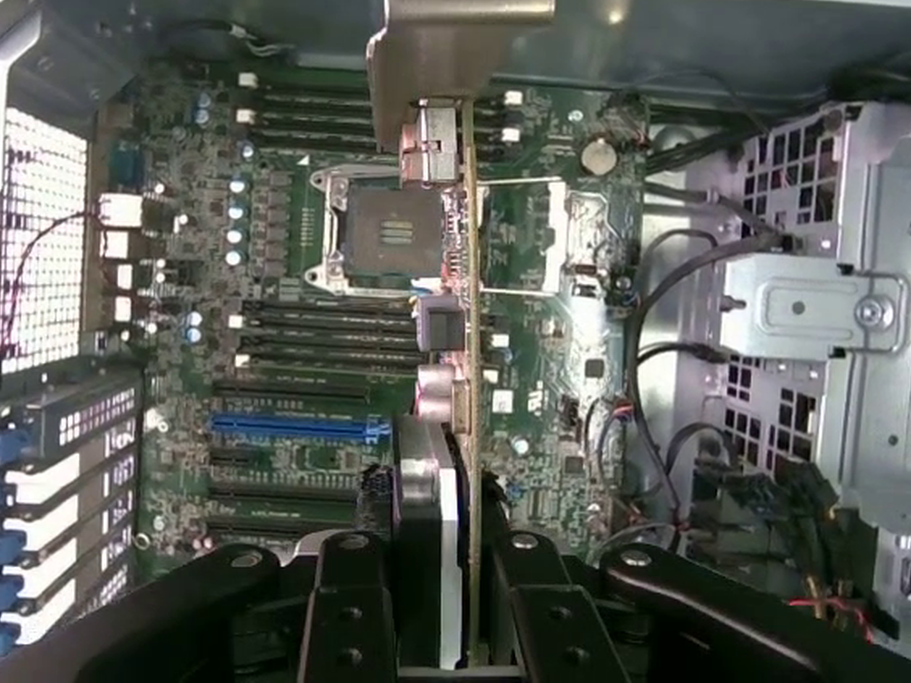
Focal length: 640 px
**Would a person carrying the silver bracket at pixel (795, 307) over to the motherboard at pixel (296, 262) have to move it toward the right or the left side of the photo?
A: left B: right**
A

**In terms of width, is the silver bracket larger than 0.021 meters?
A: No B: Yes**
B

